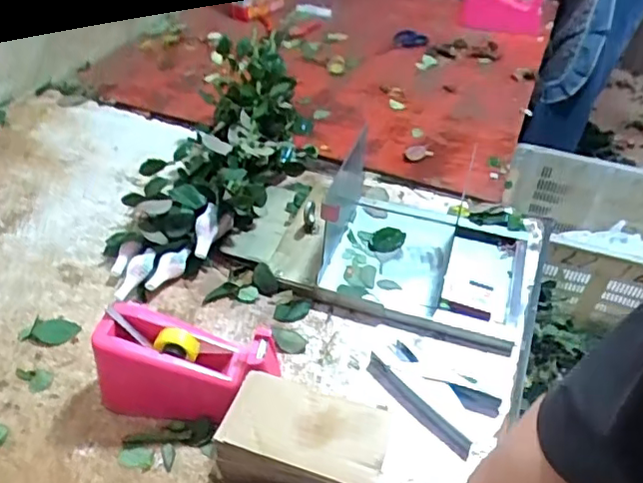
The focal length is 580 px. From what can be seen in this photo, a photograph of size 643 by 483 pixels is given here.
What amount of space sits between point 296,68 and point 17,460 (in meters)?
0.994

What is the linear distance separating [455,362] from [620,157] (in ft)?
6.711

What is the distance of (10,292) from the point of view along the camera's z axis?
786mm

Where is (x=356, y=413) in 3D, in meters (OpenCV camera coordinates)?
(0.032, 0.157, 0.534)

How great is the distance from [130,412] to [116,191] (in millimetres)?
421

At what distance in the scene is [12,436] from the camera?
635mm

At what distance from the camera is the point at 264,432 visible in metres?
0.526

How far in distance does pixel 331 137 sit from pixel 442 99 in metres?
0.341

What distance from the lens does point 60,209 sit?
920 millimetres

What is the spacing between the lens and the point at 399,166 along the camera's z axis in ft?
3.689

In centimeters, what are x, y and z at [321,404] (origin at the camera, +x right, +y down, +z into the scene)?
(0.0, 15.2, 54.6)

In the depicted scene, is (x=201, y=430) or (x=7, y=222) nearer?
(x=201, y=430)

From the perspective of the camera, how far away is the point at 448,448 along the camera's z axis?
634 mm

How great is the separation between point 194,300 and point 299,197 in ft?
0.836

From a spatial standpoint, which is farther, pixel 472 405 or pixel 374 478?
pixel 472 405

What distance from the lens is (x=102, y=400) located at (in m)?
0.670

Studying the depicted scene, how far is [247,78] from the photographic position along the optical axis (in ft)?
3.816

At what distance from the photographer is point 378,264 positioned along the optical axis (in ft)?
2.712

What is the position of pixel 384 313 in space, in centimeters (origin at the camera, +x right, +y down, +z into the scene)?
(8.4, 9.5, 77.1)

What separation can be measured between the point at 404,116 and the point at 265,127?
339 millimetres

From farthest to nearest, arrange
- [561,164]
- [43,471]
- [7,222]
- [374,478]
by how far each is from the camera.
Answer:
1. [561,164]
2. [7,222]
3. [43,471]
4. [374,478]

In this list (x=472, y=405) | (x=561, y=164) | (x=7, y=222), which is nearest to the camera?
(x=472, y=405)

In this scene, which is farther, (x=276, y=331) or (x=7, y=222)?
(x=7, y=222)
